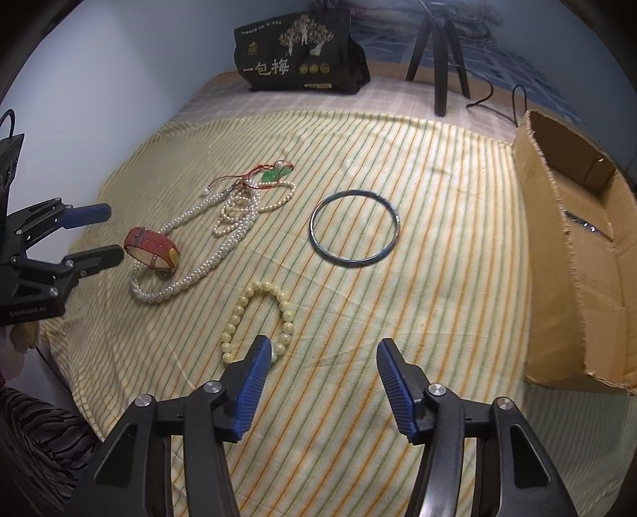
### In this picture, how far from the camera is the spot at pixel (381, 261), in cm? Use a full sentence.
From the lens, the spot at pixel (381, 261) is about 17.0 centimetres away.

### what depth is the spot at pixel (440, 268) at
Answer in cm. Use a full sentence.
The camera sees the spot at pixel (440, 268) at a depth of 15.9 centimetres.

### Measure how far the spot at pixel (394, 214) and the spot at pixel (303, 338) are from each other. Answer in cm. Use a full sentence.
Between the spot at pixel (394, 214) and the spot at pixel (303, 338), the distance is 11.6 centimetres.

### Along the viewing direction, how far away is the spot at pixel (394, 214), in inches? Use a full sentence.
Looking through the camera, the spot at pixel (394, 214) is about 7.2 inches away.

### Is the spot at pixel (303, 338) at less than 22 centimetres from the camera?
Yep

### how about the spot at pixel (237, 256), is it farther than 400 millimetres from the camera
Nope

